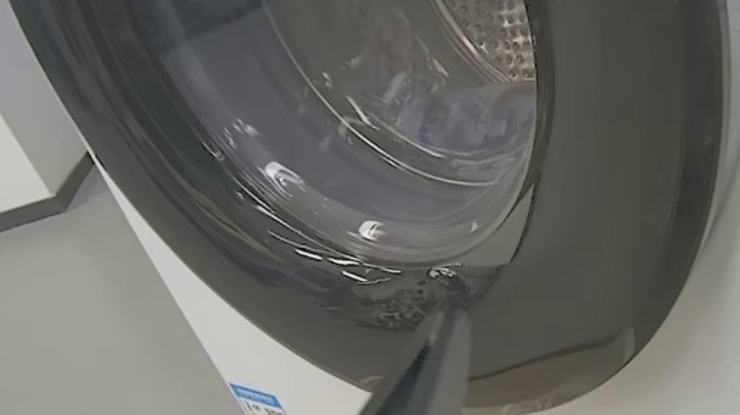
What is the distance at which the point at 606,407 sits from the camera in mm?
405

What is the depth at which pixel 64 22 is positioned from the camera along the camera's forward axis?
49.2cm

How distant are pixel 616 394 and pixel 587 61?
0.228 meters

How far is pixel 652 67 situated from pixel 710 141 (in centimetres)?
3.4

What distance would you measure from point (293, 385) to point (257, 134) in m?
0.228

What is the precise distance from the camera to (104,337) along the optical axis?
1133 millimetres

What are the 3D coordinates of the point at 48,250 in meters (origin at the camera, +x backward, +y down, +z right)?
(-1.535, 0.081, -0.579)

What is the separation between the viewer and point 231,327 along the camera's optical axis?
62.9cm

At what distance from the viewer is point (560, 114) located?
0.889ft

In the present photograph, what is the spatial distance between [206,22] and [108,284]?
2.950 ft

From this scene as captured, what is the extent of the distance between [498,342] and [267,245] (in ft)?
0.612

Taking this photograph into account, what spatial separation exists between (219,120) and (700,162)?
1.140ft

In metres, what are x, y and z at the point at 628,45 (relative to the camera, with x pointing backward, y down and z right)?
(-0.232, -0.057, 0.087)

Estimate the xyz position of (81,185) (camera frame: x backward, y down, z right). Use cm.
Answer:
(-177.9, -4.7, -60.5)

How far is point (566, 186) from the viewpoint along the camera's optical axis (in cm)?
28.7

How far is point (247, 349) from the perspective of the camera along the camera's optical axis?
639 millimetres

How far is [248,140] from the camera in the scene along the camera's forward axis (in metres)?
0.510

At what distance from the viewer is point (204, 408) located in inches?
35.36
